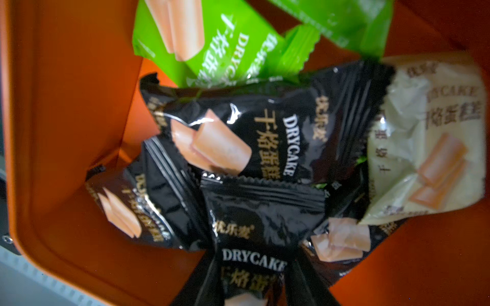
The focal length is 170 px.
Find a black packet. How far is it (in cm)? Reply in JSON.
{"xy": [286, 131], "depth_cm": 6.1}
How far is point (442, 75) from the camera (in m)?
0.065
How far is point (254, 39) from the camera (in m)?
0.061
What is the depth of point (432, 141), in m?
0.069
